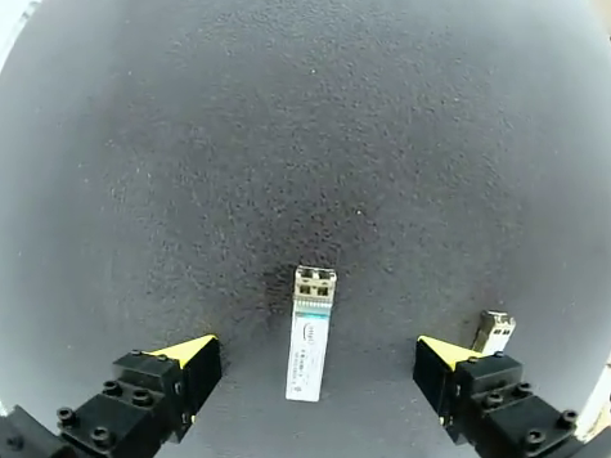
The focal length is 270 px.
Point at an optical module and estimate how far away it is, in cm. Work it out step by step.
Pixel: (310, 336)
Edges: (290, 332), (326, 336)
Span in the image = √((326 − 290)² + (336 − 332)²) = 36 px
True span ≈ 1.3 cm
Distance = focal length × true span / span in the image = 270 × 1.3 / 36 = 9.8 cm
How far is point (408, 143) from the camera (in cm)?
10.0
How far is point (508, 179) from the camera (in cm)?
10.1
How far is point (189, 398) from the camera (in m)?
0.071
